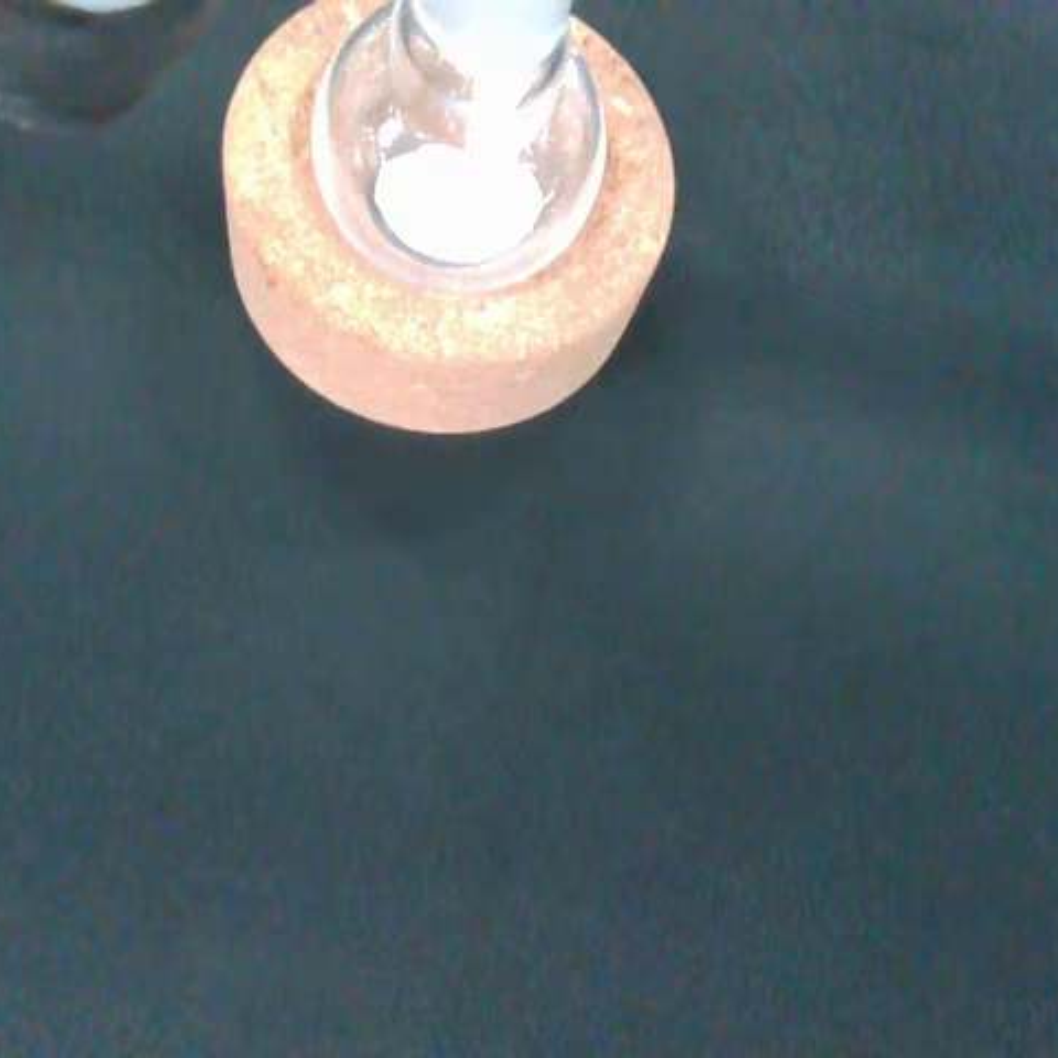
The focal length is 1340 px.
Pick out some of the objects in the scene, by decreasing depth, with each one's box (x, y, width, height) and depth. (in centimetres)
1. cork ring stand: [223, 0, 451, 434], 22.2 cm
2. clear glass container: [313, 0, 293, 293], 21.4 cm

